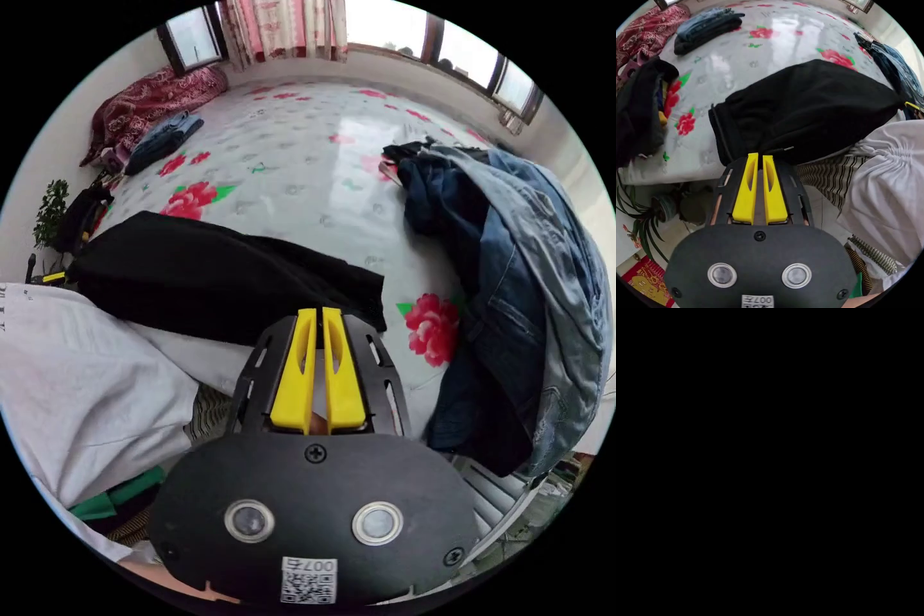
- camera-to-point 685,123 distance (metres): 0.334
- point 748,69 observed depth (metres): 0.358
- depth to point 697,217 (metres): 0.887
- point 690,105 depth estimate (metres): 0.337
- straight-line distance point 685,123 to point 701,73 (metres): 0.260
- real distance point 699,78 to point 690,105 (metres): 0.146
- point 699,78 camera depth (metres): 0.342
- point 730,69 depth value (metres): 0.353
